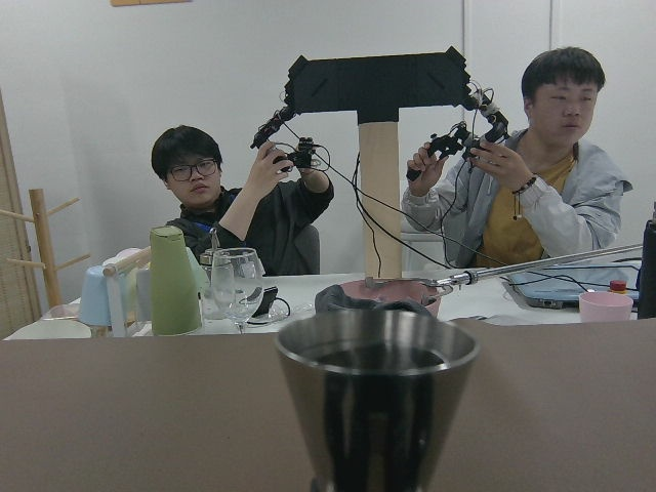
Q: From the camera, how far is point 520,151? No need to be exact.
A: Relative to the camera, point 520,151 sits at a depth of 140 cm.
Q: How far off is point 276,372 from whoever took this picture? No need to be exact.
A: From where the picture was taken, point 276,372 is about 51 cm away.
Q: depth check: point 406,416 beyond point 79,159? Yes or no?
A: No.
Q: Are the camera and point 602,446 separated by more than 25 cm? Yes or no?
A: Yes.
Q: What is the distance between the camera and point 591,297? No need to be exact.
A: Looking through the camera, point 591,297 is about 79 cm away.
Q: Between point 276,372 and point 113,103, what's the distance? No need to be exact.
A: Measured point to point, point 276,372 and point 113,103 are 232 cm apart.
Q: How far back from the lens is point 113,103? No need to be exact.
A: Judging by eye, point 113,103 is 240 cm from the camera.
